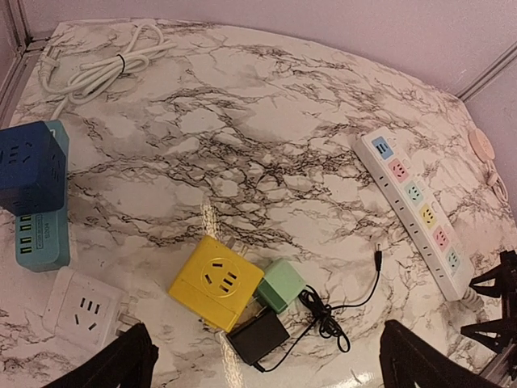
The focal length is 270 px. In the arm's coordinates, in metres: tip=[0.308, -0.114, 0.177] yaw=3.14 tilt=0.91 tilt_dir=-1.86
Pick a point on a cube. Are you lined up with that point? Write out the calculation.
Cube: pixel (216, 283)
Going straight down, the gripper lands at: (216, 328)
Error right in the picture ≈ -0.001 m
Error up in the picture ≈ 0.036 m
Picture right, in the arm's axes = (cos(yaw), sin(yaw)) = (cos(3.14), sin(3.14)) = (-1.000, 0.002)
Picture up, in the arm's axes = (-sin(yaw), cos(yaw)) = (-0.002, -1.000)
Move = error right * picture right + error up * picture up = -0.001 * (-1.000, 0.002) + 0.036 * (-0.002, -1.000) = (0.001, -0.036) m
Goal = tip + move = (0.308, -0.114) + (0.001, -0.036) = (0.309, -0.150) m
Distance to move = sqrt(0.001^2 + (-0.036)^2) = 0.036 m
Lined up (within 0.02 m)? 0.036 >= 0.02, so no
